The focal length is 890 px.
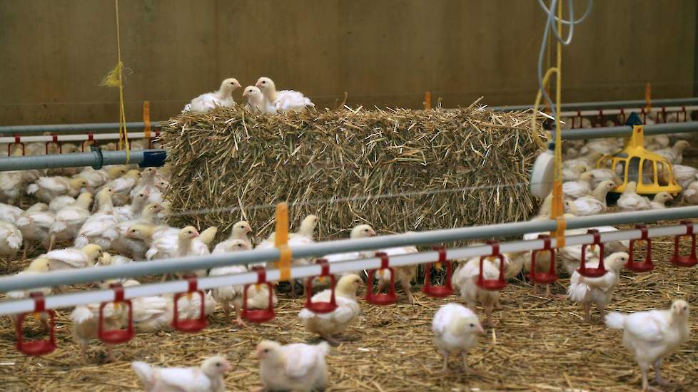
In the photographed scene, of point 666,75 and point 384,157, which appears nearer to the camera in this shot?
point 384,157

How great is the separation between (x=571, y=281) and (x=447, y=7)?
5.97 m

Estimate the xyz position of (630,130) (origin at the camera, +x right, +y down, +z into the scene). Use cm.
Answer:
(249, -58, 792)

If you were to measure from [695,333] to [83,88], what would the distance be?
6.66 m

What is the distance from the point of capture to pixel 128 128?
8.32 m

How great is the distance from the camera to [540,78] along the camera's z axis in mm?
3775

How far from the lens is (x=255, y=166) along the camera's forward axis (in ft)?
19.0

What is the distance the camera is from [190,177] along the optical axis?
596cm

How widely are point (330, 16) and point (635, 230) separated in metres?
6.32

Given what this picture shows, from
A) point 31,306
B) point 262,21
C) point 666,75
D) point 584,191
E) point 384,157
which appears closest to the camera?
point 31,306

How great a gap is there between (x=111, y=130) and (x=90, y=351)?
434 cm

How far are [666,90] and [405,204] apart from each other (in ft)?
22.8

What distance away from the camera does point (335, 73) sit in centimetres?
1011

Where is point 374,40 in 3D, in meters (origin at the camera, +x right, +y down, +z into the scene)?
(0.29, -1.77, 10.20)

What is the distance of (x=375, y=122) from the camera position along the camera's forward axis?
19.1 ft

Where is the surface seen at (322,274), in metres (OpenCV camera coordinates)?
(-0.11, 0.33, 3.74)

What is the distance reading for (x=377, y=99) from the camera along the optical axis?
9.85 meters

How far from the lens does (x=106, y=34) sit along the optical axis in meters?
9.27

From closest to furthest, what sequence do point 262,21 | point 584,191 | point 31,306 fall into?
point 31,306, point 584,191, point 262,21

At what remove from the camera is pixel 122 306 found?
14.9ft

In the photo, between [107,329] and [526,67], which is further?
[526,67]

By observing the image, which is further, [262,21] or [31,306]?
[262,21]

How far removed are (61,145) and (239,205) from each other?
11.4 ft
